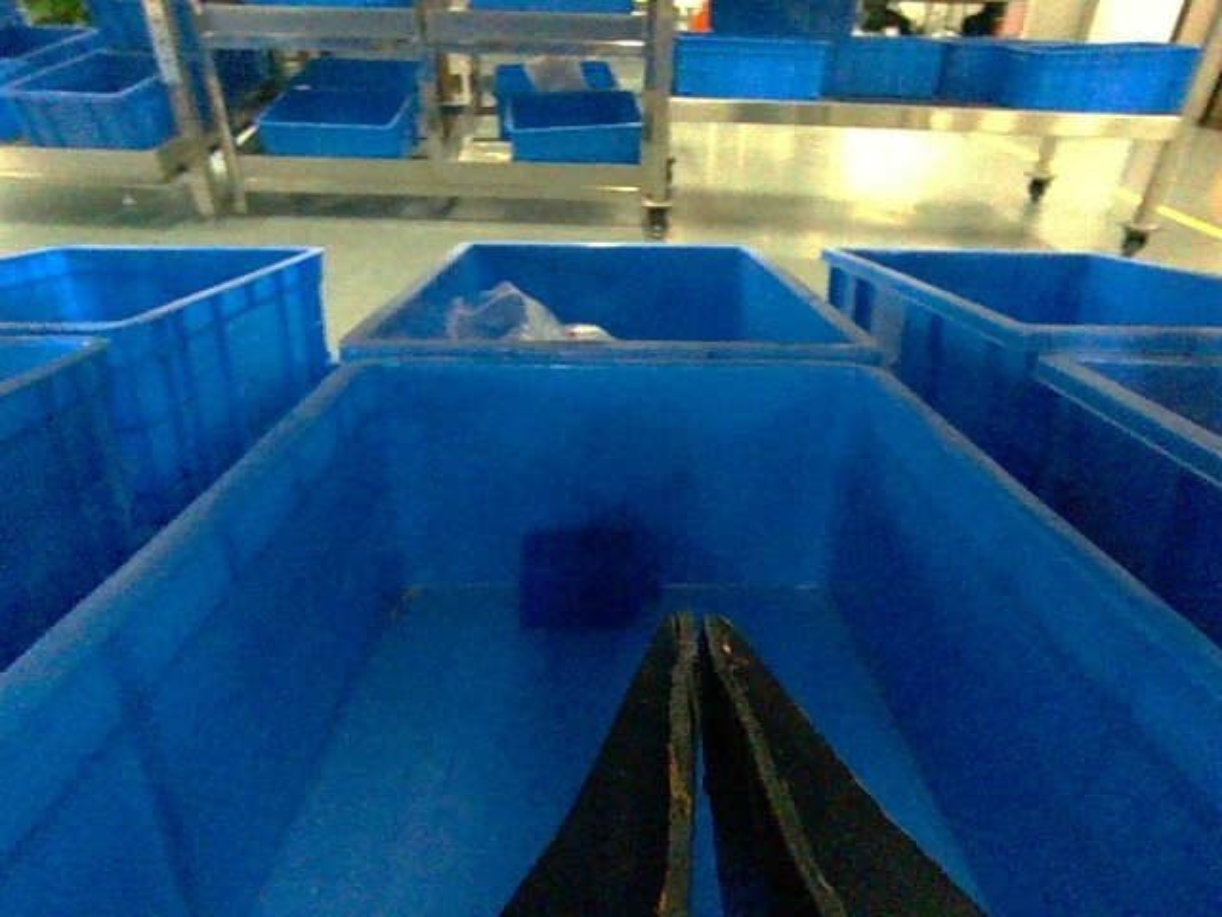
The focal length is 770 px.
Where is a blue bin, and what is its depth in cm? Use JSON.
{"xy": [753, 310], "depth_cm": 82.5}
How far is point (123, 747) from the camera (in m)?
0.222
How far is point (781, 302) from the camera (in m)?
0.710
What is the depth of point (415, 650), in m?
0.457
